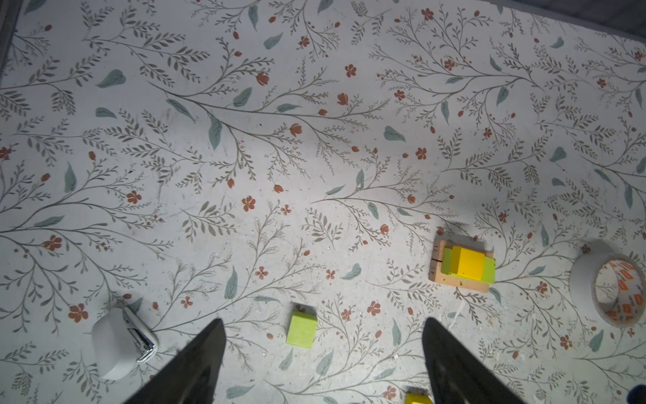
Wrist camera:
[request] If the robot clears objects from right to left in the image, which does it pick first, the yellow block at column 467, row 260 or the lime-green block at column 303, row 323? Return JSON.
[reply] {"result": "the yellow block"}
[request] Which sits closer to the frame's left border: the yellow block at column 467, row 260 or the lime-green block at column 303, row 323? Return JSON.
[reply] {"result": "the lime-green block"}
